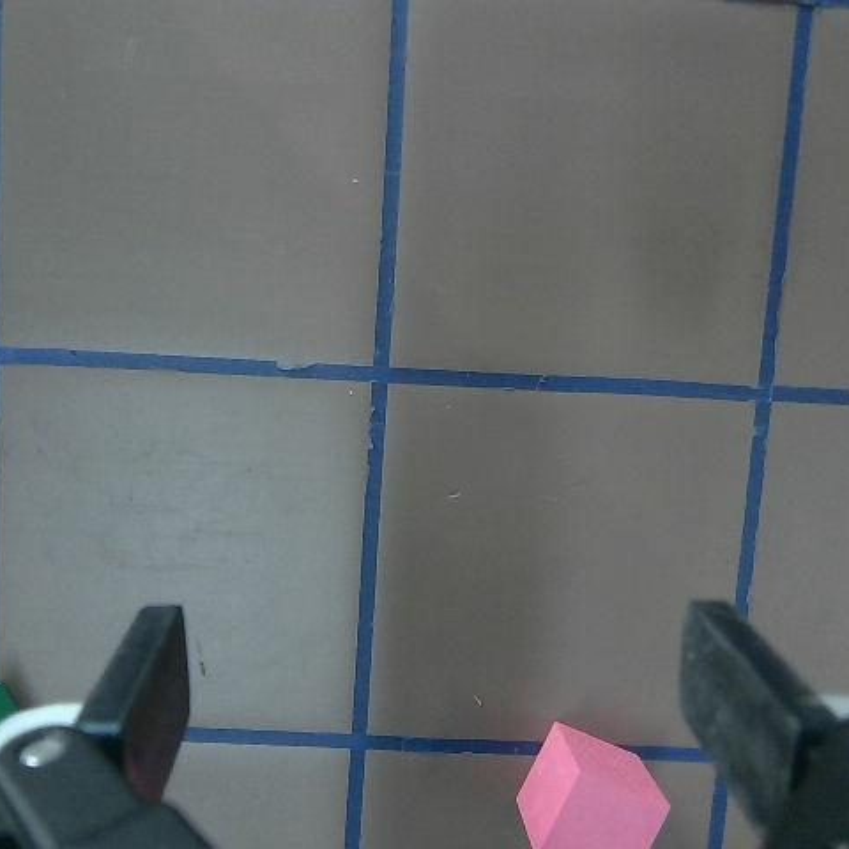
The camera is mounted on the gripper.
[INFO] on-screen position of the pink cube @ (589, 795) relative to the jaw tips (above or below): below
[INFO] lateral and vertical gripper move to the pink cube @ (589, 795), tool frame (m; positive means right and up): (0.11, -0.24)
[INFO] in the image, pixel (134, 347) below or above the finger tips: above
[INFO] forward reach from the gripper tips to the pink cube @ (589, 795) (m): 0.27
